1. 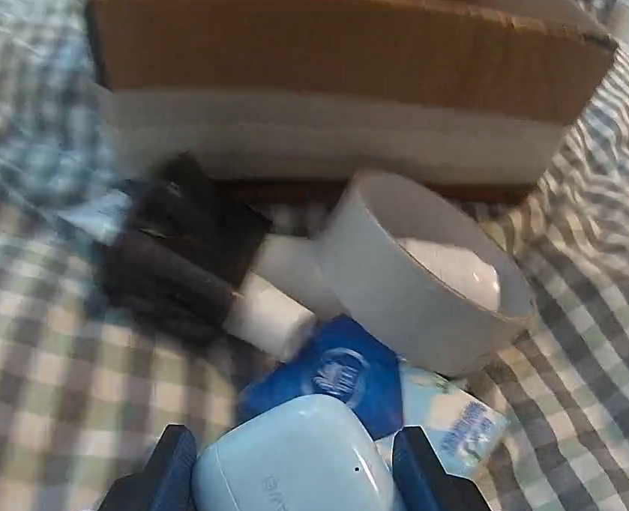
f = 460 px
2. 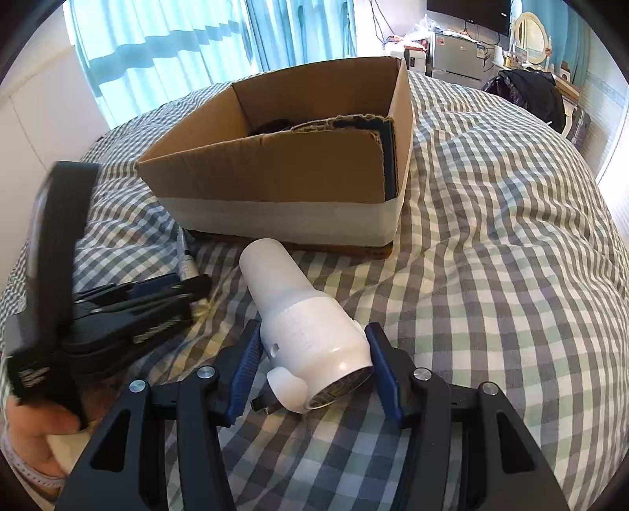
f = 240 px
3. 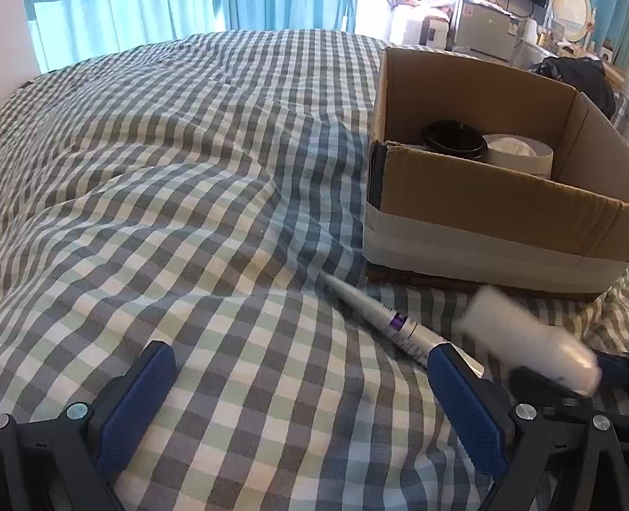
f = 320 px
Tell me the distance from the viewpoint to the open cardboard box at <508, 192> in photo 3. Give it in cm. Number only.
13.1

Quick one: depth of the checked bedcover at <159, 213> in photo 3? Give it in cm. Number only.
17.3

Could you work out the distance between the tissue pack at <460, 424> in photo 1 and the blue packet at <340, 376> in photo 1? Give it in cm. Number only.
4.0

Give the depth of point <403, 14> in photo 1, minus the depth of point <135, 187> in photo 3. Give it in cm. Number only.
-4.2

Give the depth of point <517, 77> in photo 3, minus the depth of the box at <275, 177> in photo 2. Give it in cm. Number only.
9.4

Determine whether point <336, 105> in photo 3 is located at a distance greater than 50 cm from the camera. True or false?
false

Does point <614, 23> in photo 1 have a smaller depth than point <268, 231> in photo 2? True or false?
false

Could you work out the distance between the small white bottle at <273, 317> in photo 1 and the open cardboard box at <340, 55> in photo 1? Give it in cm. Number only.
9.4

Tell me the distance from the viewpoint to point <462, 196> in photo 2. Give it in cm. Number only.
19.2

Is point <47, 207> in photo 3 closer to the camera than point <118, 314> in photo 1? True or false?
false

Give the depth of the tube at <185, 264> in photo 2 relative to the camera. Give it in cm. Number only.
19.7

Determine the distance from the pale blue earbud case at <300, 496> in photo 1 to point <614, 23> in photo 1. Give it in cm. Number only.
293.7

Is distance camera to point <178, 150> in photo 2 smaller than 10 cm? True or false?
false

